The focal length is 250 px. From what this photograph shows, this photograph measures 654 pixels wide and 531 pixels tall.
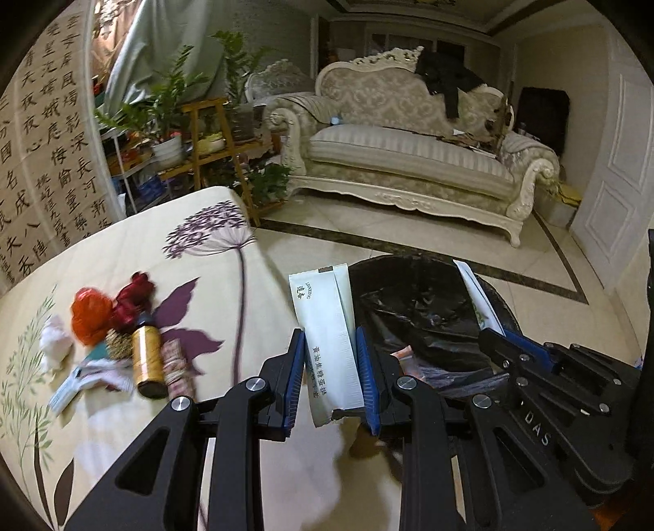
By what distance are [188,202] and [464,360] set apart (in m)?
0.461

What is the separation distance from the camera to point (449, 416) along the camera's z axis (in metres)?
0.064

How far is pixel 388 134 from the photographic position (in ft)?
4.301

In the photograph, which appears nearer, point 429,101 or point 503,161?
point 503,161

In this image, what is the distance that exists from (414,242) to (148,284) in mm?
1330

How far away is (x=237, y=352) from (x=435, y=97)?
6.794ft

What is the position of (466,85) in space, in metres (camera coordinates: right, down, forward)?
(1.075, -1.483, 1.324)

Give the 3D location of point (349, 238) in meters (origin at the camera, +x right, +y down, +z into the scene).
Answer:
(0.104, -0.193, 1.348)

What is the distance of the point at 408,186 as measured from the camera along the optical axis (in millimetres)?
1373

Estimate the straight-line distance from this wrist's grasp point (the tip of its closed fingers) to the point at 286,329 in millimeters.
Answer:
58

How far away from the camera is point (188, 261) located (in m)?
0.234

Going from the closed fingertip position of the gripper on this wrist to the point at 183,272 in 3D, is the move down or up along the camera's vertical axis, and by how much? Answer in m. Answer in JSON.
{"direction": "up", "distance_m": 0.036}

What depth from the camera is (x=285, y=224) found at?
1438 millimetres

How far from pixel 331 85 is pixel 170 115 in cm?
136.3

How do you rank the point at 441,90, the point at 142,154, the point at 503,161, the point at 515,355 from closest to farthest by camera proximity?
the point at 515,355 → the point at 142,154 → the point at 503,161 → the point at 441,90

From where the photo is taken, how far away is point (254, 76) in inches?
85.84

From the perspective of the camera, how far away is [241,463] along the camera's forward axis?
0.044 metres

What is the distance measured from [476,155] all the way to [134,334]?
161.4 cm

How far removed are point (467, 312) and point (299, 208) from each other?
1385 millimetres

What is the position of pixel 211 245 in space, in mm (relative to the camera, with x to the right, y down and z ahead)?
(-130, -32, 252)

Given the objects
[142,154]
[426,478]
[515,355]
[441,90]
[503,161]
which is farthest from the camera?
[441,90]

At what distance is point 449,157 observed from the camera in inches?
46.50

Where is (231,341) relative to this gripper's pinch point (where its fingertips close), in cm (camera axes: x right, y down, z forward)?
(-7.2, 1.4, 3.8)

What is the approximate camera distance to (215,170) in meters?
1.140

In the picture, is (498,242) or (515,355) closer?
(515,355)

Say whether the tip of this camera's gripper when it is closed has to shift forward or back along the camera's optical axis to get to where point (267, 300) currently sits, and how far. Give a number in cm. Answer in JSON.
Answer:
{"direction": "forward", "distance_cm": 6.7}

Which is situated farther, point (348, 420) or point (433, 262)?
point (433, 262)
